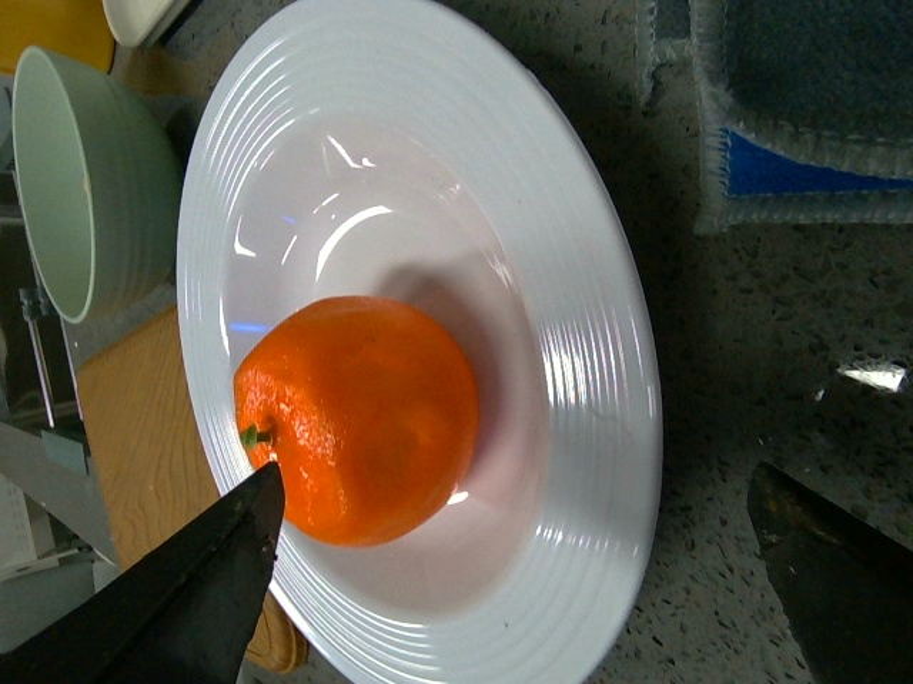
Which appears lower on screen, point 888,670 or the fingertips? Point 888,670.
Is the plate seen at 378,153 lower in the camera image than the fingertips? No.
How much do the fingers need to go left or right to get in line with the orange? Left: 33 millimetres.
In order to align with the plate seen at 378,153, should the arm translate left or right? Left.
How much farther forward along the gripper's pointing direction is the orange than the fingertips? 42 millimetres.
